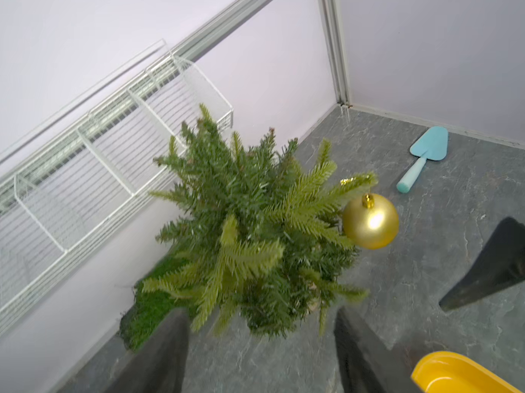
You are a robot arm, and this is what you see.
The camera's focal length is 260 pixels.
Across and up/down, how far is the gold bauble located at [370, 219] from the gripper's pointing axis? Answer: right: 12.0 centimeters and down: 7.0 centimeters
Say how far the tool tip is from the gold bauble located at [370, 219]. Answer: ~21.1 centimeters
